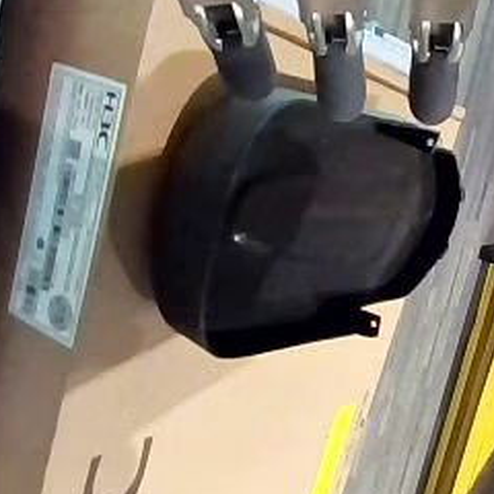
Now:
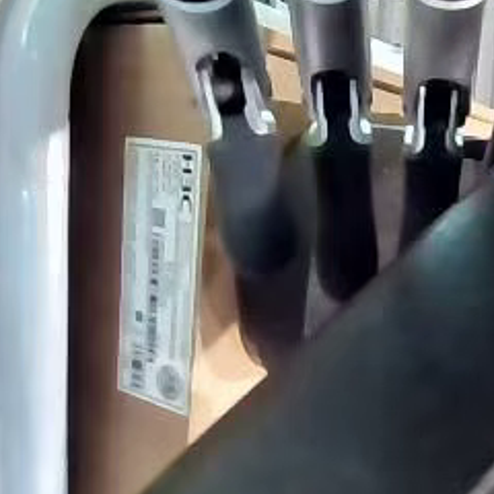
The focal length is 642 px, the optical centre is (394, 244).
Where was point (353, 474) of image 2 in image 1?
moved
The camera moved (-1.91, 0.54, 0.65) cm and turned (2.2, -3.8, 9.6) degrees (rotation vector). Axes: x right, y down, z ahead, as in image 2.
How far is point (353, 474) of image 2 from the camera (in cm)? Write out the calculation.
Match in image 1: it moved, so can't triangulate
Depth: about 12.9 cm
